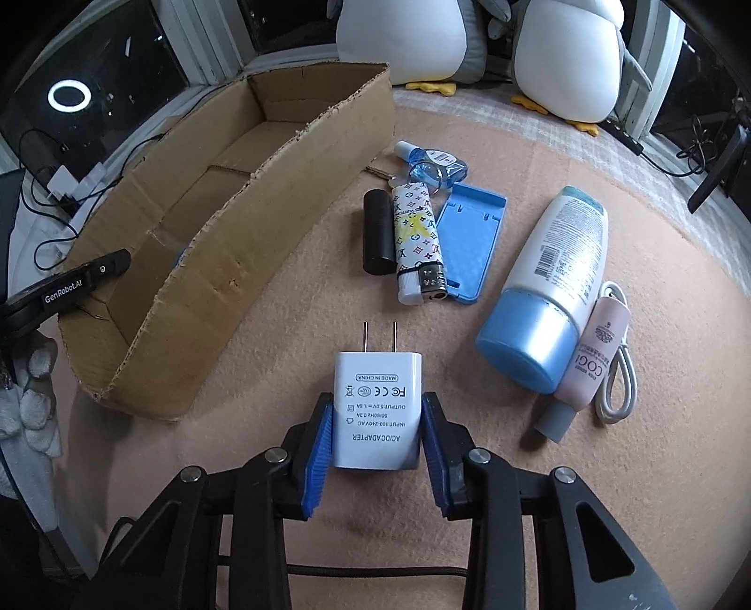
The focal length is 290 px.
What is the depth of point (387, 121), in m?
0.17
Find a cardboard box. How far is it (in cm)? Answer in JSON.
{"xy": [263, 234], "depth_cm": 12.6}
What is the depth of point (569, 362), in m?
0.11
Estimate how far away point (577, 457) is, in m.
0.11
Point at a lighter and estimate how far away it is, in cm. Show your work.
Pixel: (417, 244)
Opposite edges: (395, 245), (439, 241)
Size in the image = sqrt((439 - 395)^2 + (245 - 241)^2) = 44 px
Real size ≈ 2.2 cm
Distance = focal length * real size / size in the image = 290 * 2.2 / 44 = 14.5 cm
